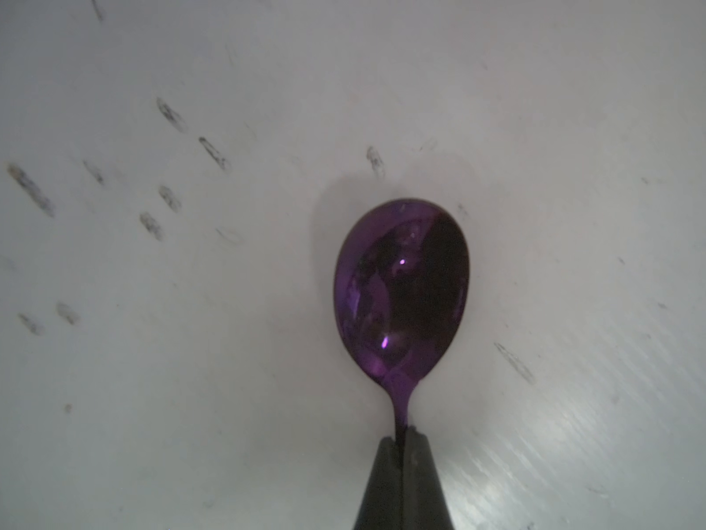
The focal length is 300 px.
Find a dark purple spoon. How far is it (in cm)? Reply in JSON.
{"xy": [403, 262], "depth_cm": 8.3}
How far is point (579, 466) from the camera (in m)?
0.096
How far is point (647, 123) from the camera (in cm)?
9.4
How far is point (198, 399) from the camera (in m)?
0.098
